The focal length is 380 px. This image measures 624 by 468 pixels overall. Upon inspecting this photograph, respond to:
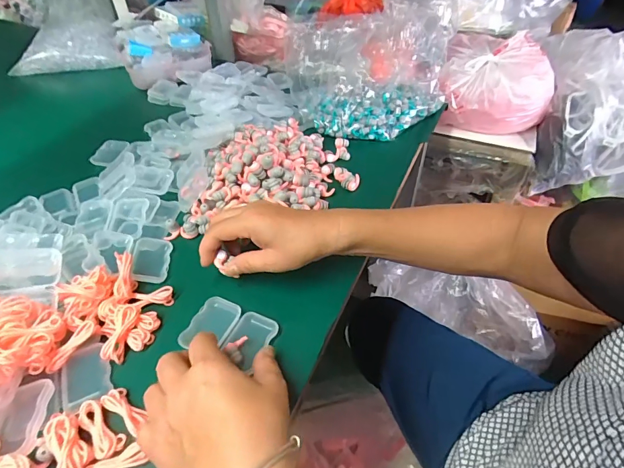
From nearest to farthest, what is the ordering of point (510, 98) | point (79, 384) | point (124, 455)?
point (124, 455) → point (79, 384) → point (510, 98)

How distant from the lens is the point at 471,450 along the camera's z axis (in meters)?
0.348

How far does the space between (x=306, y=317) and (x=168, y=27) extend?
71.4 cm

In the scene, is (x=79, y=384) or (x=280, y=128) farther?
(x=280, y=128)

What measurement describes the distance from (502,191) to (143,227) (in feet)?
2.184

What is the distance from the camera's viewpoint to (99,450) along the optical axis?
11.05 inches

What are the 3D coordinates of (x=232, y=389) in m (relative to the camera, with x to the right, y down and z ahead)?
(-0.050, 0.098, 0.242)

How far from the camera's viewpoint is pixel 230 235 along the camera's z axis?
34.4 cm

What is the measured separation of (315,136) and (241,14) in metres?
0.415

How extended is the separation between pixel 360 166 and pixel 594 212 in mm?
292

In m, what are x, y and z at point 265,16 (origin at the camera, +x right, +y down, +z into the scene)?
(-0.096, -0.455, 0.788)

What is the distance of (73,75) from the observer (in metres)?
0.794

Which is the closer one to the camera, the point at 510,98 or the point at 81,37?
the point at 510,98

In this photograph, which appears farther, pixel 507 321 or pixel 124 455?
pixel 507 321

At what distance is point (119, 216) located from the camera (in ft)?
1.475

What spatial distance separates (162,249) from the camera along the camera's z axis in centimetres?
42.6

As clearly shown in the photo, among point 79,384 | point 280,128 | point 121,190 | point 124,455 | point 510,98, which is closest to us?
point 124,455

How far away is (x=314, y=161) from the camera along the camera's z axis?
1.624 feet

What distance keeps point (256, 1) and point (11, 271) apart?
27.20 inches

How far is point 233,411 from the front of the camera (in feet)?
0.762

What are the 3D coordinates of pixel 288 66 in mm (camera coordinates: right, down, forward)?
(-45, -315, 711)

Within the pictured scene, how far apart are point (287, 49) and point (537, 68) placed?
45.4 centimetres

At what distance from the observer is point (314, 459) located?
2.868 feet
